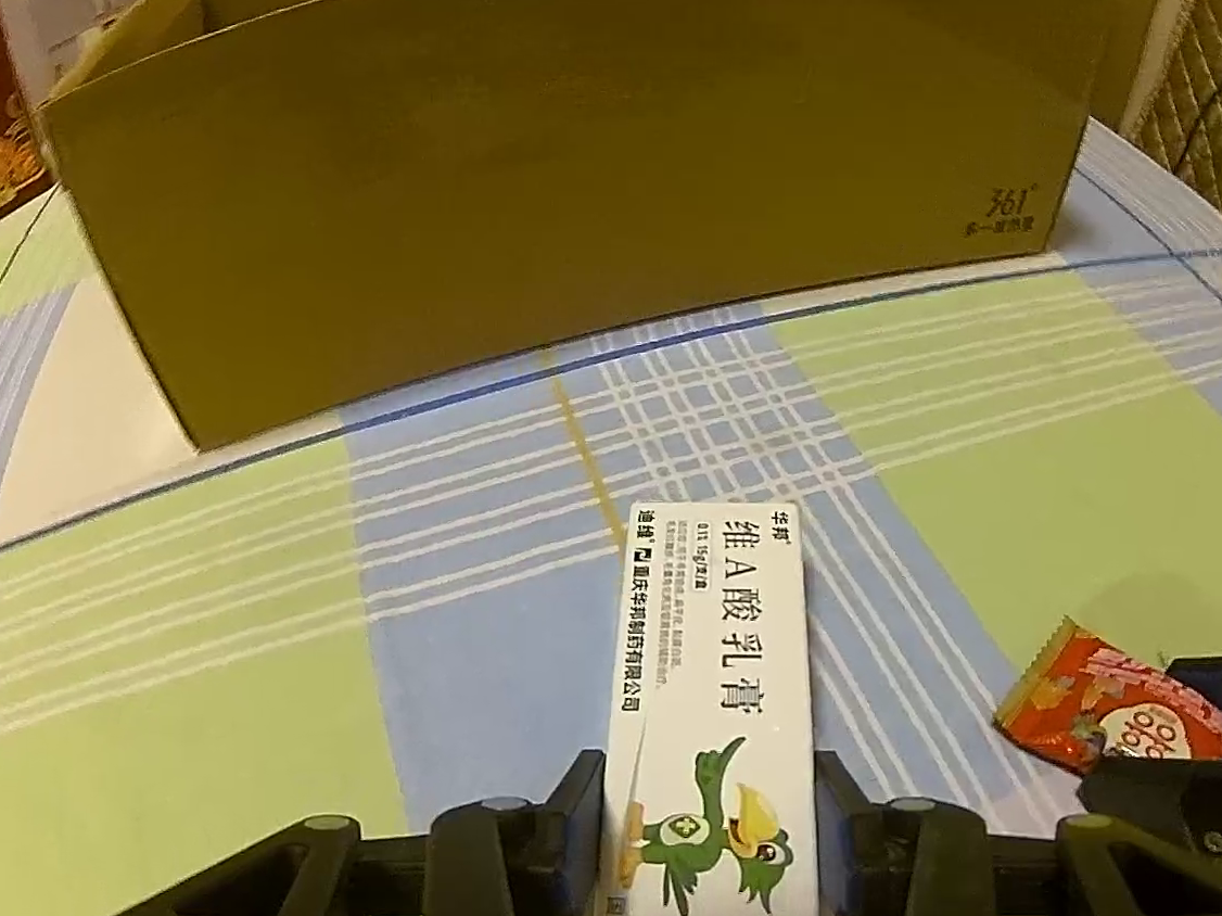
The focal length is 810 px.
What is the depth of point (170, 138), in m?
0.14
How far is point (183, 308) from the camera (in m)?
0.18
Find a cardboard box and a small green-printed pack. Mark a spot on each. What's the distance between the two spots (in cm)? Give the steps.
Cardboard box: at (380, 145), depth: about 17.5 cm
Small green-printed pack: at (705, 900), depth: about 12.8 cm
Offset in the image plane: about 18.5 cm
Depth offset = 17.5 - 12.8 = 4.7 cm
Straight-line distance = sqrt(offset in the image plane^2 + depth offset^2) = sqrt(18.5^2 + 4.7^2) = 19.1 cm
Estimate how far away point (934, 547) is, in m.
0.22
